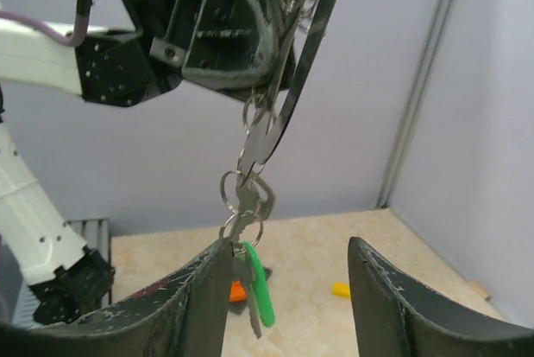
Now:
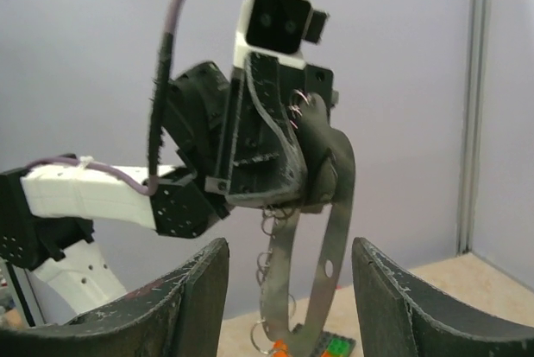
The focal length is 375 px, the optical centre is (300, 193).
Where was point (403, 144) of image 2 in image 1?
[352, 93]
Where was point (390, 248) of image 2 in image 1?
[318, 192]
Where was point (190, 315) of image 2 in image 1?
on the gripper
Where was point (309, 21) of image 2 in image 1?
moved
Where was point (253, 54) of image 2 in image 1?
out of view
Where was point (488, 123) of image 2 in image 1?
[433, 91]
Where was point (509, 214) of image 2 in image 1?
[430, 180]
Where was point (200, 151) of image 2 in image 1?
moved
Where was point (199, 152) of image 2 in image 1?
moved
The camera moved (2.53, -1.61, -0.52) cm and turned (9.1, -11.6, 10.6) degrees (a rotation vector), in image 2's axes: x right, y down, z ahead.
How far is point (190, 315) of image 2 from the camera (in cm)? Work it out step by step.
In image 1: it moves with the camera, so can't triangulate
Depth by eye ≈ 9.3 cm
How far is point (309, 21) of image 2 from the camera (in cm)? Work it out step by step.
In image 1: it moved, so can't triangulate
Depth by eye ≈ 27.0 cm
